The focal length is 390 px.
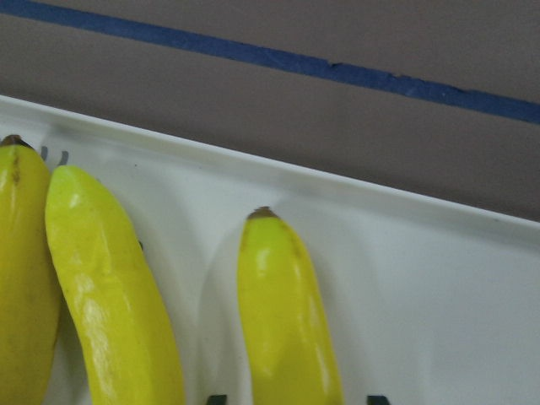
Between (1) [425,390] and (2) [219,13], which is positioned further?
(2) [219,13]

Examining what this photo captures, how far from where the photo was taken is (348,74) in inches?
7.64

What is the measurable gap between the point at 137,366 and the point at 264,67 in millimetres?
149

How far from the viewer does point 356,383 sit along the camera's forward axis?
18.5cm

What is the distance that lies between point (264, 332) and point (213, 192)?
74 mm

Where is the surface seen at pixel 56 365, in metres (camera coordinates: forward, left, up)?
(0.200, 0.109, -0.082)

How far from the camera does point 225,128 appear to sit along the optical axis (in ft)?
0.65

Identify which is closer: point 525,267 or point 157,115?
point 525,267

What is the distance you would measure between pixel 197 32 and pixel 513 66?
0.16 m

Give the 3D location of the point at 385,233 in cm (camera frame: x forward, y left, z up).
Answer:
(18.7, -5.5, -1.4)

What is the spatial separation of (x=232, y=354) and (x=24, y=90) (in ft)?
0.58

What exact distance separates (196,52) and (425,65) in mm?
115

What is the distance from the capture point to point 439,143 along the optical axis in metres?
0.19

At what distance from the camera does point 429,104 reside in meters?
0.19

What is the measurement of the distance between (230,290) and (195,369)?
1.68 inches

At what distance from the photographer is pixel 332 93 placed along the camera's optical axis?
0.19 meters

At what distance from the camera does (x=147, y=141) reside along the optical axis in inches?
7.74

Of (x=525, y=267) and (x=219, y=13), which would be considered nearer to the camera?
(x=525, y=267)

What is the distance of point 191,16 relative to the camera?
204 millimetres

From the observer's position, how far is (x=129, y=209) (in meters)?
0.20

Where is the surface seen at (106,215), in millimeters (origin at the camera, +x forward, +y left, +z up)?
(169, 70, -5)
